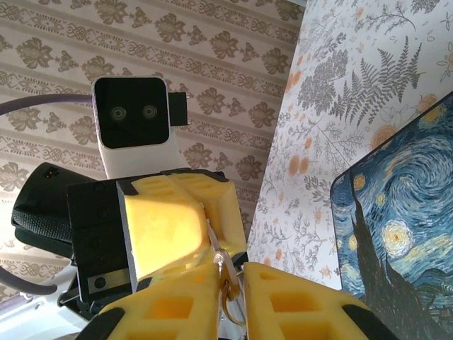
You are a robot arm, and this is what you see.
How far are the pincers' tips from the tiny thin metal key seen at x=227, y=290? Use centimeters. Leave out the unit. 0.9
